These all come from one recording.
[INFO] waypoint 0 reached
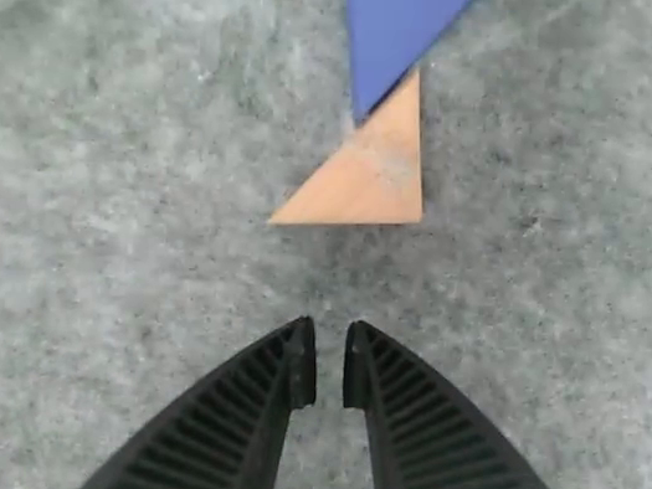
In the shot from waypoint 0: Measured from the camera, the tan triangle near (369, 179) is 12.5 cm away.
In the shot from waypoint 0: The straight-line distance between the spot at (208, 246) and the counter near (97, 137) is 3.5 cm.
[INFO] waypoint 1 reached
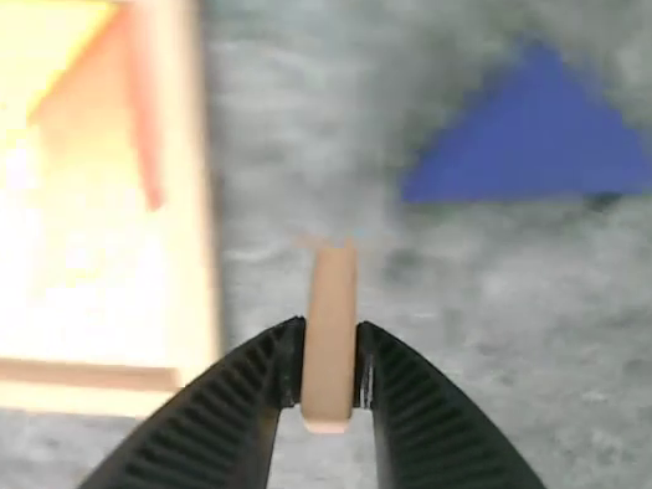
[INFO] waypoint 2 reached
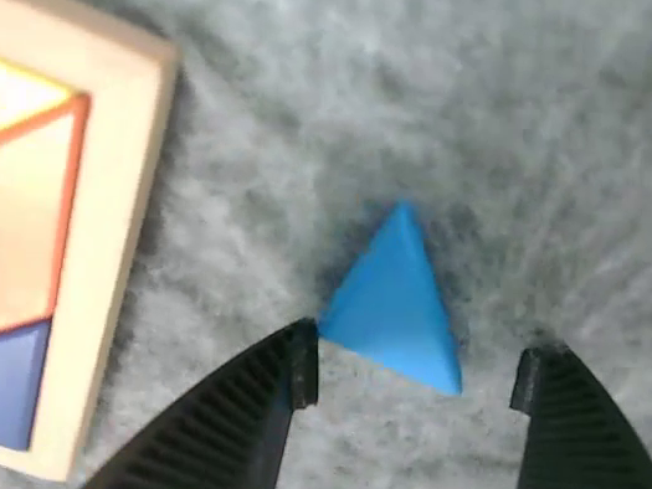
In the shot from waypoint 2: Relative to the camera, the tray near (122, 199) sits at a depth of 10.1 cm.
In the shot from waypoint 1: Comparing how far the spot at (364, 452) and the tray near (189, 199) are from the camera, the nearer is the tray near (189, 199).
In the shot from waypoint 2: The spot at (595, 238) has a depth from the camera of 10.2 cm.
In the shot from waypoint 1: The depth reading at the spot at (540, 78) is 12.2 cm.
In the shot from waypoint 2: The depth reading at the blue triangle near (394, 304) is 10.7 cm.
